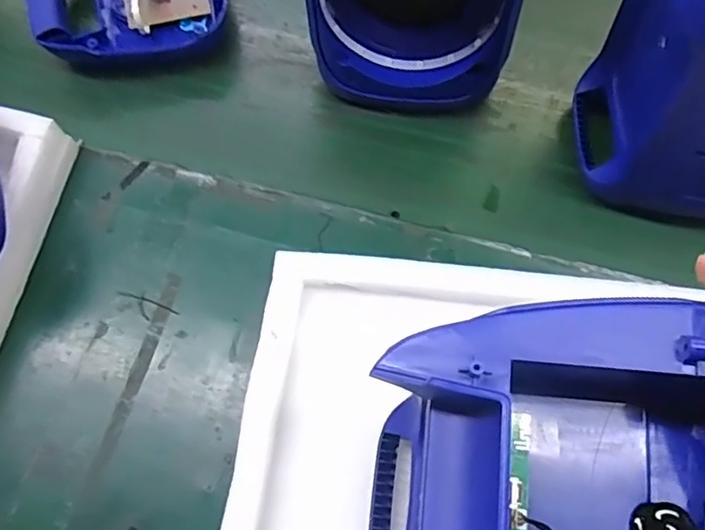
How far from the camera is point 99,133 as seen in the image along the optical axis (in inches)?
21.50

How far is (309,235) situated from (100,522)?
267mm

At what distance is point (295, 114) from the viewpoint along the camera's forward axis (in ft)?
1.869

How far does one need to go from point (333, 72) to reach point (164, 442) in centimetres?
33.8

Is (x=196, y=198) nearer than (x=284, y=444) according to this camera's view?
No

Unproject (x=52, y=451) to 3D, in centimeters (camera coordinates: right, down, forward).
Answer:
(-22.8, 14.2, 44.3)

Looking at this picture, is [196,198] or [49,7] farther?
[49,7]

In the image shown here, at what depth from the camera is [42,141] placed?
0.486 m

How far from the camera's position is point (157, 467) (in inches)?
16.67

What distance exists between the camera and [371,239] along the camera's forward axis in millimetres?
498

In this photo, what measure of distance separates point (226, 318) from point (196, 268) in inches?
2.01

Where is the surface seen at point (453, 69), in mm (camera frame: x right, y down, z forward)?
(87, -167, 506)

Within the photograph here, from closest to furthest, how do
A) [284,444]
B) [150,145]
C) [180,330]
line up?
[284,444]
[180,330]
[150,145]

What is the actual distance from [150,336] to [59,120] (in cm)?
22.0

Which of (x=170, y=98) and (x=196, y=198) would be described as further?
(x=170, y=98)

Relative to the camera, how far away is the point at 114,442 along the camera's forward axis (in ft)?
1.433

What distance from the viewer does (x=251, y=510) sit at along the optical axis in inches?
14.77

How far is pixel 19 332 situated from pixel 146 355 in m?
0.109

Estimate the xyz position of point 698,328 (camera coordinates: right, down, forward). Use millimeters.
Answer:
(134, 25, 221)

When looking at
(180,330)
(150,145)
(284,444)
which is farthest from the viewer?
(150,145)

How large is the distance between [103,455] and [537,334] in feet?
1.151

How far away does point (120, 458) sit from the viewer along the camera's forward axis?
0.431m

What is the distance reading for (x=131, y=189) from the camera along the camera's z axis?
1.703 ft
